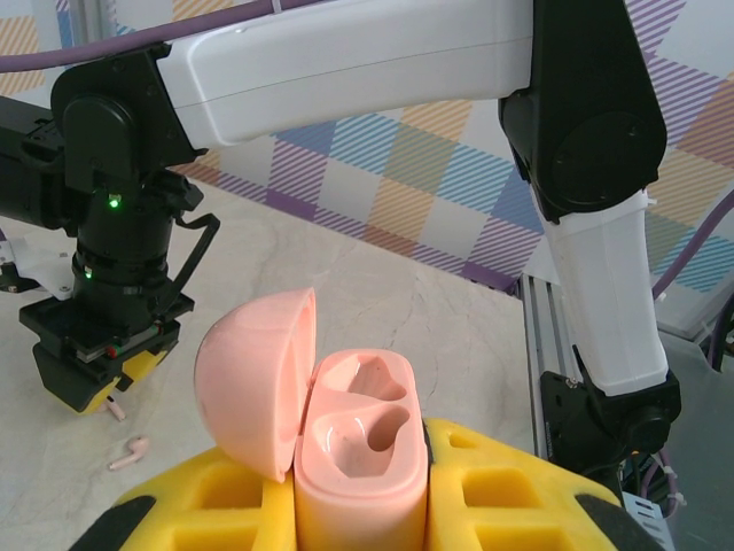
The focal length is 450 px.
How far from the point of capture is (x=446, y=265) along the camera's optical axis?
755 mm

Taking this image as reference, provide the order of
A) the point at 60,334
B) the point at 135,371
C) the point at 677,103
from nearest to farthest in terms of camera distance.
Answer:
the point at 60,334 < the point at 135,371 < the point at 677,103

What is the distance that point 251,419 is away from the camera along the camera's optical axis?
67 mm

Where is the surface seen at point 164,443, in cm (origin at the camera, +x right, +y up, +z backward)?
(-16.2, -13.8, -37.1)

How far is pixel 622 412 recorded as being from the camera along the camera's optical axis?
37.5cm

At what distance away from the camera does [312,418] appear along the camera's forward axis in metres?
0.076

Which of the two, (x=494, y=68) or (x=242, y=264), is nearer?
(x=494, y=68)

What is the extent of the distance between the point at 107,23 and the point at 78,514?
65.3 cm

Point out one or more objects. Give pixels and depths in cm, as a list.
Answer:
- pale pink charging case (360, 459): 7.6 cm

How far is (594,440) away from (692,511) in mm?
155

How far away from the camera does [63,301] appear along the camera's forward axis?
31.9 cm

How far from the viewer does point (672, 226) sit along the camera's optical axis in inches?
25.00

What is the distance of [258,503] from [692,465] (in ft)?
2.010

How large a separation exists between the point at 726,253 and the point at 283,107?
700 millimetres

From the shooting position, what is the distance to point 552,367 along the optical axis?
0.572 metres

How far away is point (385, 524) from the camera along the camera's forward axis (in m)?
0.063

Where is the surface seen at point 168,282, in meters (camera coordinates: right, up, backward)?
(-0.142, -0.004, -0.332)

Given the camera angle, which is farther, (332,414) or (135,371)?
(135,371)
